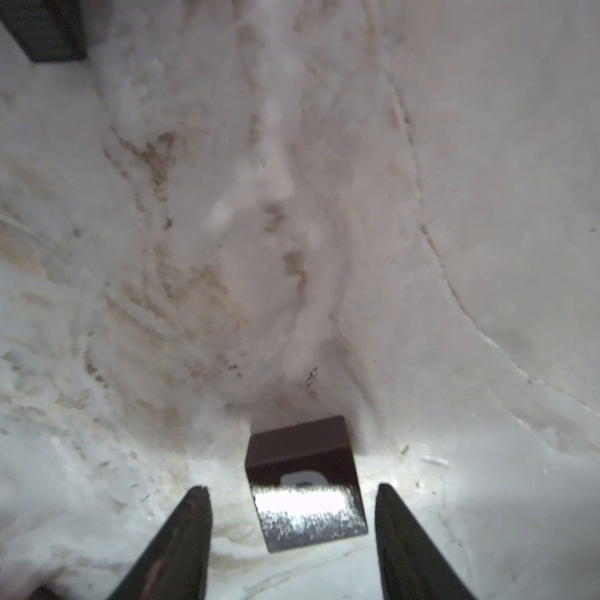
[request] In the image, to point at the block seen at x=298, y=463, up or down for the end effector? Answer in a sentence.
[reply] Seen from the hand camera, aiming at the block seen at x=298, y=463 calls for a shift up.
